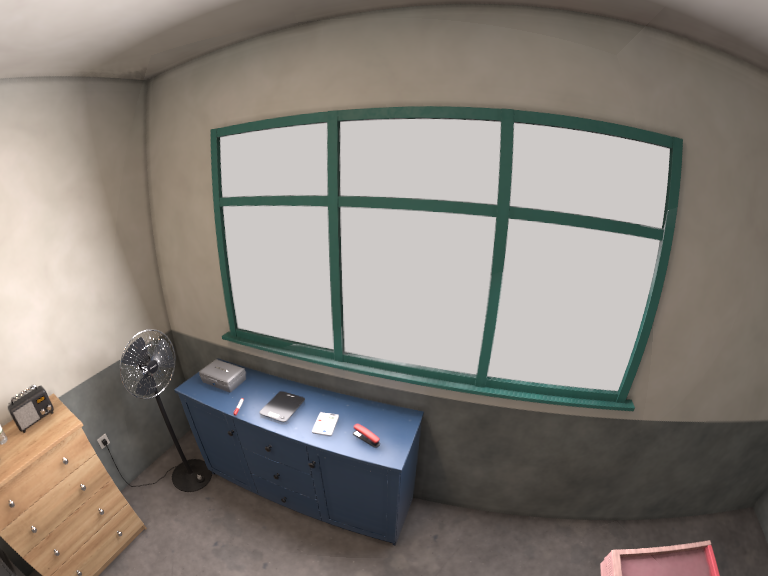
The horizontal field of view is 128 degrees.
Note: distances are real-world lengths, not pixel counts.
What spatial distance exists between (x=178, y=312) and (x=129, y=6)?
1.93 m

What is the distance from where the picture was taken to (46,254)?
4.020 feet

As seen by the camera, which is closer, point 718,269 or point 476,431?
point 718,269

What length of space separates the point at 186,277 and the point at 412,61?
1.81m

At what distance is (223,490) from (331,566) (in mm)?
935

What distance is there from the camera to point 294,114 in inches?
55.42

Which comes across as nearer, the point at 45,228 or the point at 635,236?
the point at 635,236

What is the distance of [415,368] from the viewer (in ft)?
5.23

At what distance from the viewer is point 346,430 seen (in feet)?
5.09

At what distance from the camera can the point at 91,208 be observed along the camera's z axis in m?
1.48

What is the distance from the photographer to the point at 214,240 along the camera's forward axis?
179.5cm

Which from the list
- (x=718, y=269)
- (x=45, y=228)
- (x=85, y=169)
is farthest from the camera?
(x=85, y=169)

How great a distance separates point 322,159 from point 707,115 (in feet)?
5.59

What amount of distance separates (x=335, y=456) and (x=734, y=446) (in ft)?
7.82

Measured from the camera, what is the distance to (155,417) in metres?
2.07

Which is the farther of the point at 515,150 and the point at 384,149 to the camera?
the point at 384,149

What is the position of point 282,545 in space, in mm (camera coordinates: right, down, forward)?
(-600, 1523, 1578)

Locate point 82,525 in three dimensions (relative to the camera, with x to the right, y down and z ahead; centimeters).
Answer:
(-161.4, 127.1, 100.9)

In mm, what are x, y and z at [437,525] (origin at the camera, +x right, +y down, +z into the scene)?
(330, 1467, 1761)

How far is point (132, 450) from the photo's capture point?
1.83m

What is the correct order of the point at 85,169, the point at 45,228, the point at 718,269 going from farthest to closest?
the point at 85,169 → the point at 45,228 → the point at 718,269

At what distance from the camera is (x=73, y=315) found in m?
1.43

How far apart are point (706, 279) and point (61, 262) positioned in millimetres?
3235
